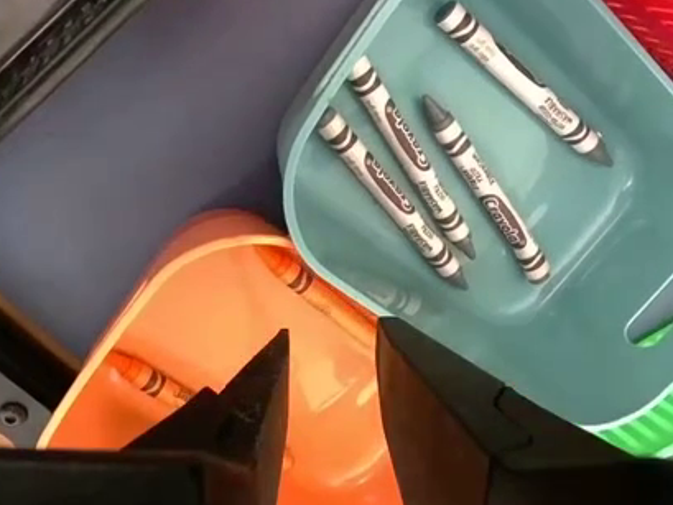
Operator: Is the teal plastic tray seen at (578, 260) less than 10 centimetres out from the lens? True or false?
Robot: False.
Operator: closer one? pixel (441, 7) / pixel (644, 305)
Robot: pixel (441, 7)
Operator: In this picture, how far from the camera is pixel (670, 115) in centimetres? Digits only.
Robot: 18.1
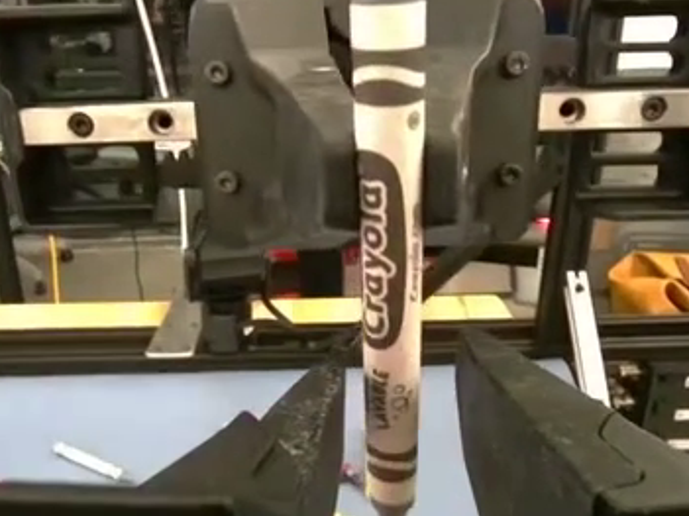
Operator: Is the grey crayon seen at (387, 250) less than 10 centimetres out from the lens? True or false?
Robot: True.
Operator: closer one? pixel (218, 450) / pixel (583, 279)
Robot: pixel (218, 450)
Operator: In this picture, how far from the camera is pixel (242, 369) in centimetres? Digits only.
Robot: 68.4
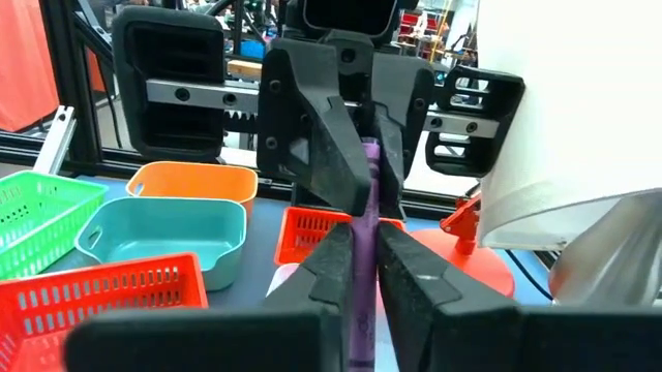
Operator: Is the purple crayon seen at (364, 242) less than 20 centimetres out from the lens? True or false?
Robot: True.
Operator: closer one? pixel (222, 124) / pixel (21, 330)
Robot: pixel (222, 124)
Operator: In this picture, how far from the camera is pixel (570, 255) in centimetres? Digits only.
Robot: 24.3
